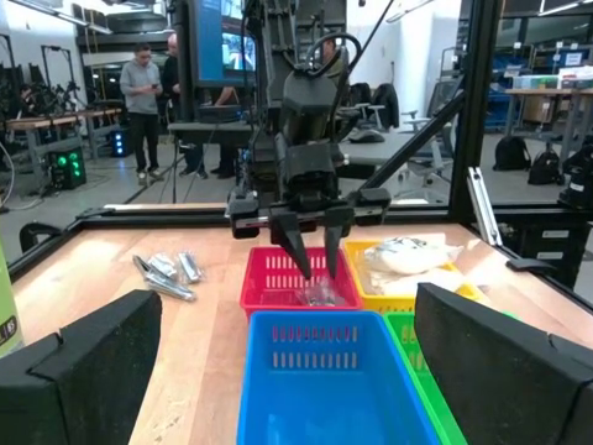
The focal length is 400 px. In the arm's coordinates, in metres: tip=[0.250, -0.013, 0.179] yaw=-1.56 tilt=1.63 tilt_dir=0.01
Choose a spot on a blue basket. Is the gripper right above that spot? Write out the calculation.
Blue basket: pixel (329, 391)
Going straight down, the gripper lands: below the picture
Gap right in the picture ≈ 0.052 m
Gap up in the picture ≈ 0.196 m
Picture right, in the arm's axes = (cos(yaw), sin(yaw)) = (cos(-1.56), sin(-1.56)) = (0.011, -1.000)
Picture up, in the arm's axes = (-sin(yaw), cos(yaw)) = (1.000, 0.011)
Move = gap right × picture right + gap up × picture up = 0.052 × (0.011, -1.000) + 0.196 × (1.000, 0.011) = (0.197, -0.050) m
Target = tip + move = (0.250, -0.013) + (0.197, -0.050) = (0.447, -0.063) m
Distance to move = √(0.197² + (-0.050)²) = 0.203 m
Lined up (within 0.02 m)? 0.203 ≥ 0.02, so no
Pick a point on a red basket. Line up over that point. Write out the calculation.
Red basket: pixel (274, 279)
Going straight down, the gripper lands: below the picture
Gap right in the picture ≈ 0.016 m
Gap up in the picture ≈ 0.402 m
Picture right, in the arm's axes = (cos(yaw), sin(yaw)) = (cos(-1.56), sin(-1.56)) = (0.011, -1.000)
Picture up, in the arm's axes = (-sin(yaw), cos(yaw)) = (1.000, 0.011)
Move = gap right × picture right + gap up × picture up = 0.016 × (0.011, -1.000) + 0.402 × (1.000, 0.011) = (0.402, -0.012) m
Target = tip + move = (0.250, -0.013) + (0.402, -0.012) = (0.652, -0.025) m
Distance to move = √(0.402² + (-0.012)²) = 0.402 m
Lined up to begin with (within 0.02 m)? 0.402 ≥ 0.02, so no
